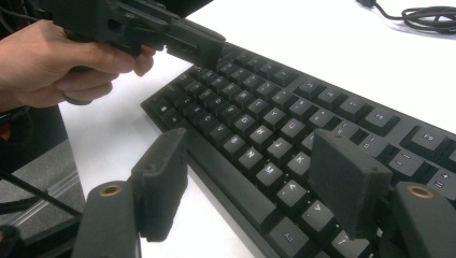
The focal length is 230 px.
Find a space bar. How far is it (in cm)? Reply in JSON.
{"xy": [255, 206], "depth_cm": 14.2}
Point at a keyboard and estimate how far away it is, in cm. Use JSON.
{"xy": [251, 108], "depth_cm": 19.5}
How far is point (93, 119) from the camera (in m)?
0.288
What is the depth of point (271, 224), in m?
0.136
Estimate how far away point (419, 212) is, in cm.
5.5
